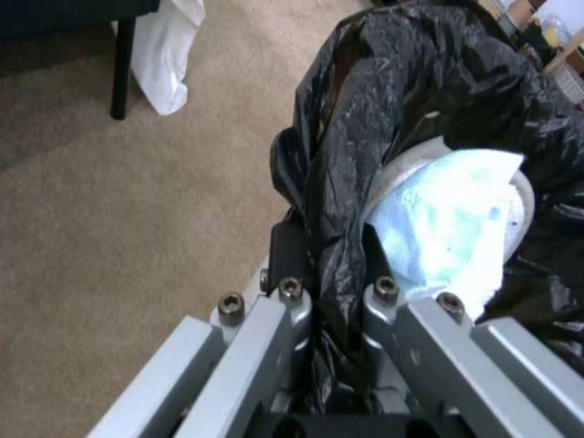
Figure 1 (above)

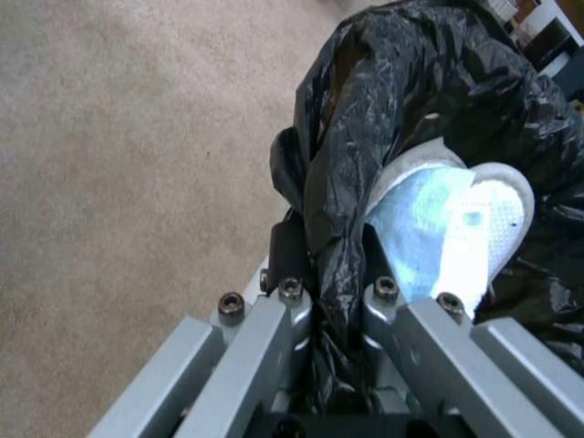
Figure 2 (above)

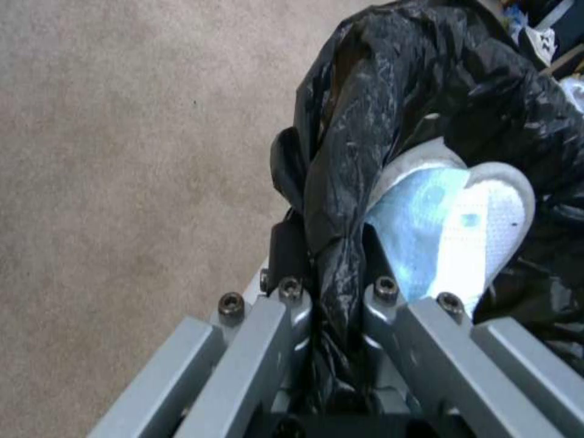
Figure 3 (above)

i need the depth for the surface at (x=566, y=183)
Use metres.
about 0.196 metres
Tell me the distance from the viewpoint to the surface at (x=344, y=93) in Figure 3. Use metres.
about 0.101 metres
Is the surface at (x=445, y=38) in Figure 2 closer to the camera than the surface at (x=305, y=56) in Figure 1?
yes
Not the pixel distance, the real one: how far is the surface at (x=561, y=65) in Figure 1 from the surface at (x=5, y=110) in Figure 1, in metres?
about 4.152 metres
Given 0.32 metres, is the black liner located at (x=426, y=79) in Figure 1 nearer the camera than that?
yes
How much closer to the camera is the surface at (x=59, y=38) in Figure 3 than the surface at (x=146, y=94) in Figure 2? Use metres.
0.105 metres
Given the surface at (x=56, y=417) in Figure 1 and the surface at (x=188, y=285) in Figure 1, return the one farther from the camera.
the surface at (x=188, y=285) in Figure 1
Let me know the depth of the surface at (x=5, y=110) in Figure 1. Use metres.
about 0.474 metres
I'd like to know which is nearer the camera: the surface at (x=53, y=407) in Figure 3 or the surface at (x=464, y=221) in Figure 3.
the surface at (x=464, y=221) in Figure 3
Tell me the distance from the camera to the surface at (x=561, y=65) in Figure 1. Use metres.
about 2.976 metres
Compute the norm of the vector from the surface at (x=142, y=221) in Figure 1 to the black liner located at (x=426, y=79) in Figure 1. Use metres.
about 0.506 metres
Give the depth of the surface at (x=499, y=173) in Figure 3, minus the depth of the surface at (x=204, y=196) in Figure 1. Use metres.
-0.427 metres
